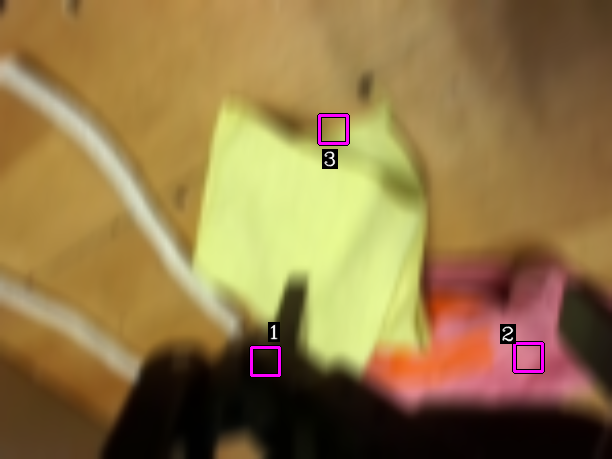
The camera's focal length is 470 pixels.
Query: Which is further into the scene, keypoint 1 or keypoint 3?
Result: Keypoint 3 is farther.
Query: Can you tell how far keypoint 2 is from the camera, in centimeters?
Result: 30.5 cm, roughly.
